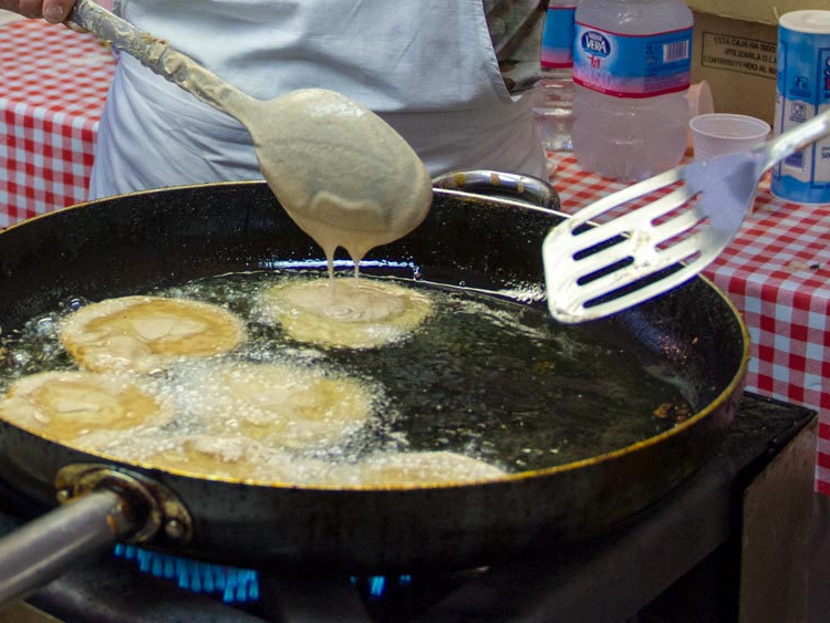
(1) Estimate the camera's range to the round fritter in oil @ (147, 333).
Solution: I'd estimate 1.61 m.
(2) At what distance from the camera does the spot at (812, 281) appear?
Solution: Close to 2.10 m.
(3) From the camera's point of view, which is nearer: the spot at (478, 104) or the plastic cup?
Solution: The spot at (478, 104) is nearer the lens.
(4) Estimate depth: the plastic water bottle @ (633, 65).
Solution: 2.31 m from the camera.
